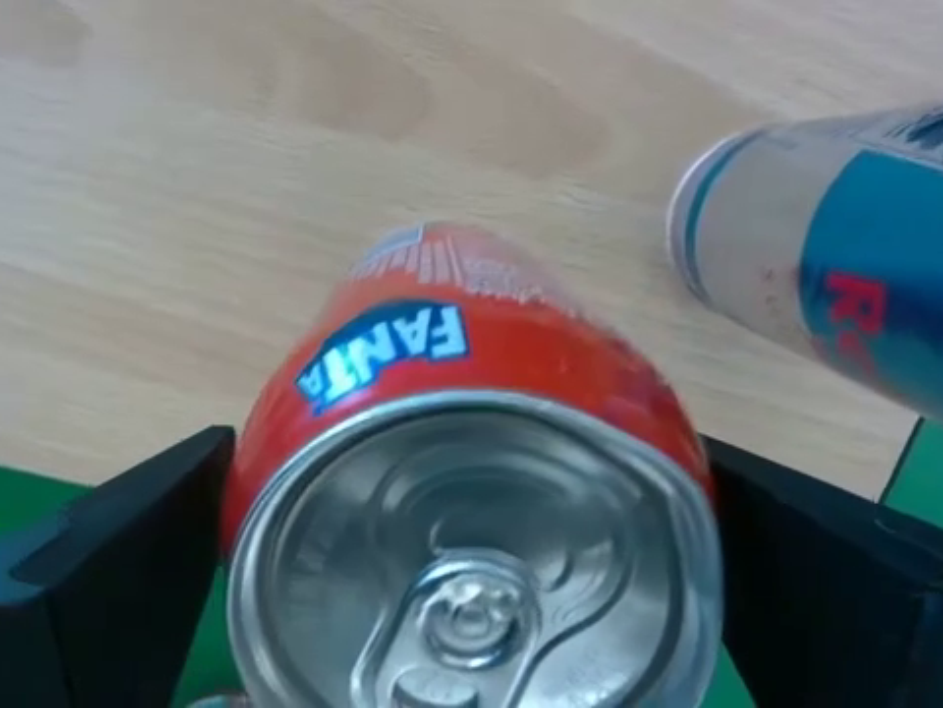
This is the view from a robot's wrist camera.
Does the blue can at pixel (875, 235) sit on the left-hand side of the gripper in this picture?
Nope

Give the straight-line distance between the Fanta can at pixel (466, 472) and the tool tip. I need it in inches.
1.6

